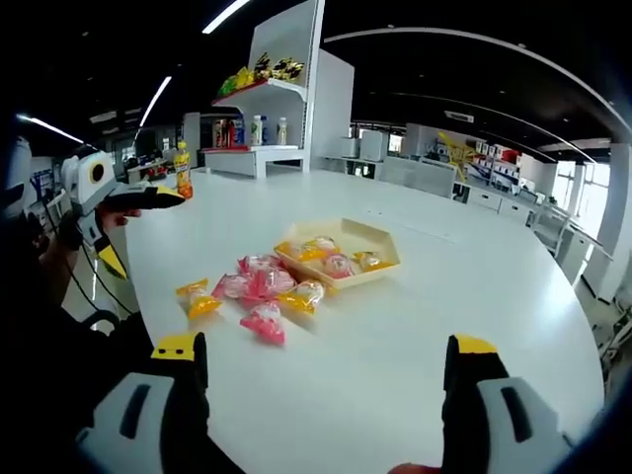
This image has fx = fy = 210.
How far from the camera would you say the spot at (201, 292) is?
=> 0.222 m
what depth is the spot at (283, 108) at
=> 1.085 m
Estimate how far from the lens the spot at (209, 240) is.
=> 0.389 m
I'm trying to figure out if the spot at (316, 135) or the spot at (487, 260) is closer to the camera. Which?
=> the spot at (487, 260)
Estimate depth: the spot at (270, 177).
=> 1.034 m
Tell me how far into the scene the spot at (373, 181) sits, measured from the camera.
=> 1.125 m
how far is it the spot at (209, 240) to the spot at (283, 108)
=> 1.061 m
